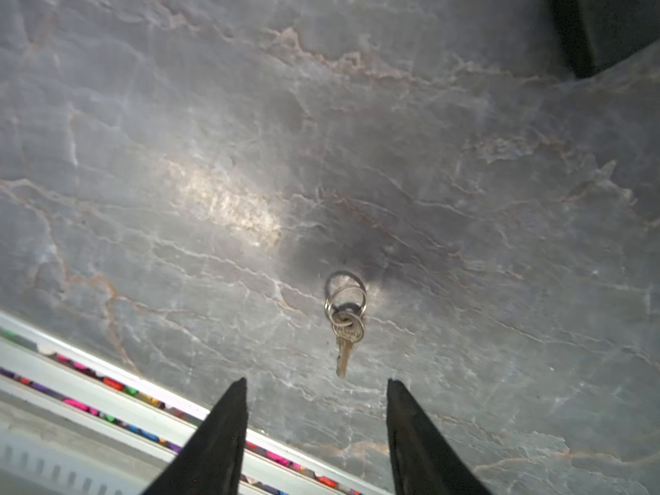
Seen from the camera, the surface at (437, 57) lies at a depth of 96 mm.
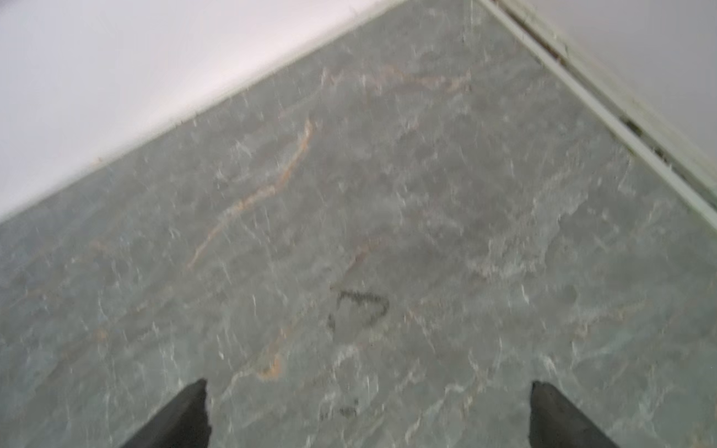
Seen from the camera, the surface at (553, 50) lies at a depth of 345 mm.
